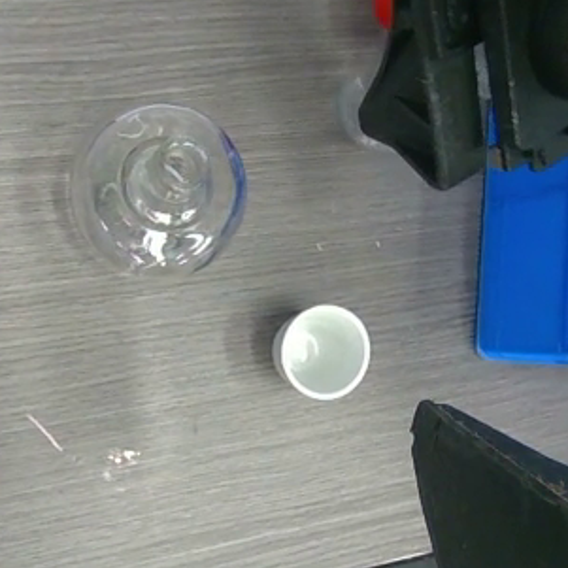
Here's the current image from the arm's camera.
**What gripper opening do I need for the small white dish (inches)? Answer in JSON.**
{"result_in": 1.8}

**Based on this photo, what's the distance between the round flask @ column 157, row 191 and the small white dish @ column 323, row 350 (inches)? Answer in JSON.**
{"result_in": 4.6}

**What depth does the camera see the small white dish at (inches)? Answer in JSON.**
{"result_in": 14.4}

